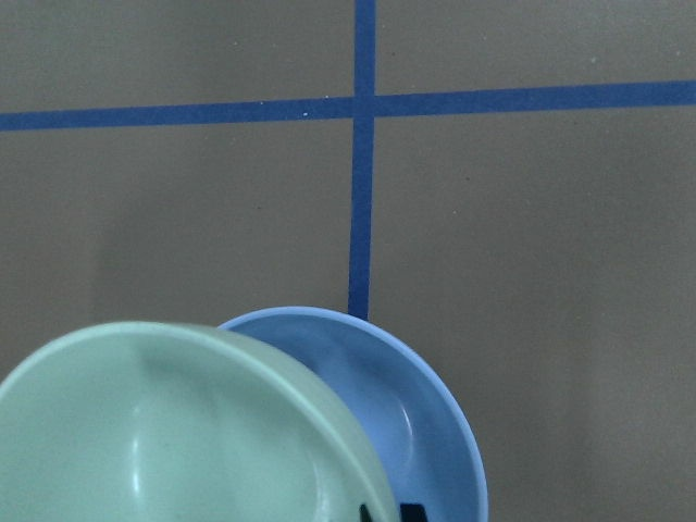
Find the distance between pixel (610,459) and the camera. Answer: Roughly 21.2 centimeters from the viewpoint.
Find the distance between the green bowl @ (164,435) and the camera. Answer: Roughly 18.7 centimeters from the viewpoint.
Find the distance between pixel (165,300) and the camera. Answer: Roughly 26.2 centimeters from the viewpoint.
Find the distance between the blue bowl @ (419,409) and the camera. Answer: Roughly 21.1 centimeters from the viewpoint.
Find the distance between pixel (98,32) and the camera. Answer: Roughly 26.9 centimeters from the viewpoint.
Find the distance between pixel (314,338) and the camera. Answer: Roughly 21.3 centimeters from the viewpoint.
